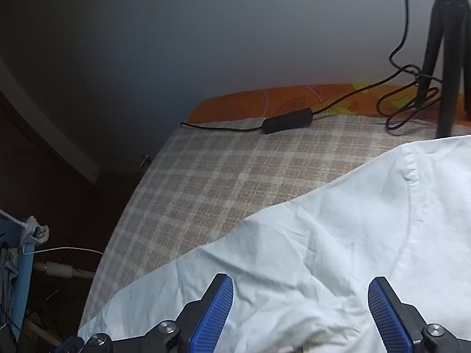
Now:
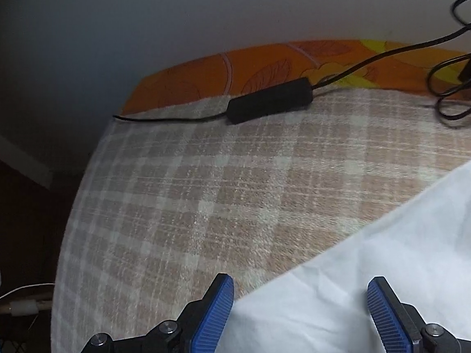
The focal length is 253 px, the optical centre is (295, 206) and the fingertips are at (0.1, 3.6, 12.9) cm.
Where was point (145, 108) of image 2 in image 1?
[207, 120]
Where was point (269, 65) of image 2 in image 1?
[292, 99]
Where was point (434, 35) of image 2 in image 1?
[384, 77]
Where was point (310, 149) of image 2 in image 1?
[306, 147]
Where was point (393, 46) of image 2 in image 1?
[365, 85]
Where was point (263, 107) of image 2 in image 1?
[284, 124]
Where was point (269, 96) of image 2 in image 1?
[288, 118]
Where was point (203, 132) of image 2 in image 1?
[245, 138]
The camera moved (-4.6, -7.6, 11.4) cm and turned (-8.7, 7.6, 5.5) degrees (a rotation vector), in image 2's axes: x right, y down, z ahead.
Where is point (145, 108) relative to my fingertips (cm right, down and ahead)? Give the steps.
Match in image 1: (207, 120)
Lens distortion: too large to triangulate
Estimated depth ~ 24.3 cm
Right of the camera ~ -17.6 cm
Down from the camera ~ -11.6 cm
Offset = (right, down, depth) - fingertips = (-17.6, -11.6, 24.3) - (0.1, 3.6, 12.9) = (-17.7, -15.2, 11.4) cm
Between the fingers? no
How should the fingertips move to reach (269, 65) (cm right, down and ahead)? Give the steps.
Match in image 1: (292, 99)
Lens distortion: large, but it has little effect on this depth
Corrected for the turn = (292, 99) rotated by (8.7, -7.6, -5.5) degrees = (243, 51)
Parallax in x = 243 - 269 = -26 px
Pixels from centre = 243 - 295 = -52 px
Depth = (focal length * move right - pixels from centre * move ahead) / parallax = (253 * (-4.6) - (-52) * 11.4) / (-26) = (-1163.8 - (-592.8)) / (-26) = -571 / (-26) = 22.0 cm
Right of the camera ~ -2.6 cm
Down from the camera ~ -13.9 cm
Offset = (right, down, depth) - fingertips = (-2.6, -13.9, 22.0) - (0.1, 3.6, 12.9) = (-2.7, -17.5, 9.1) cm
Between the fingers? no
